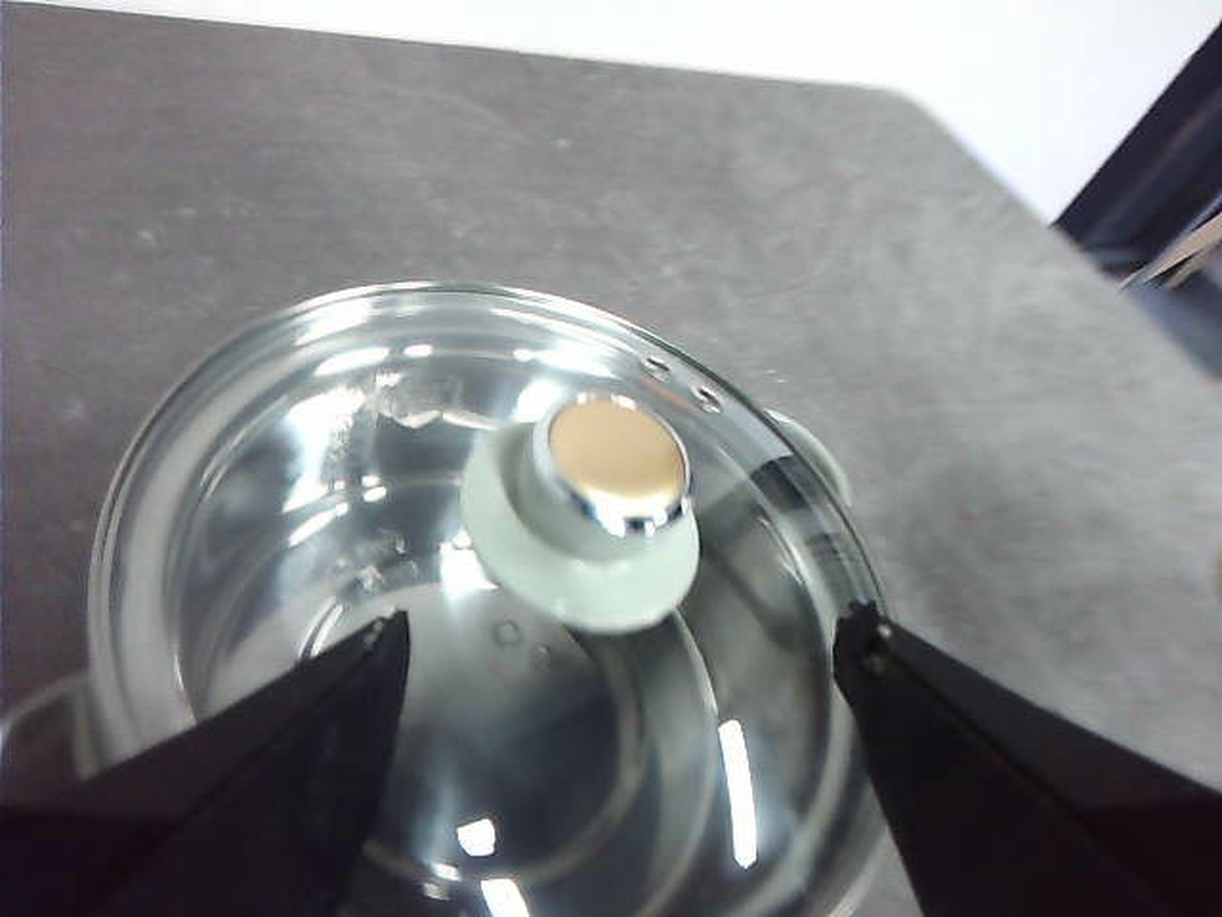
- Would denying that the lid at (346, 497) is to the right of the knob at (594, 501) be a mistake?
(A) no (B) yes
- A
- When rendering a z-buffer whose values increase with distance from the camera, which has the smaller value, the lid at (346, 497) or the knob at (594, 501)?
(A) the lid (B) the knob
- B
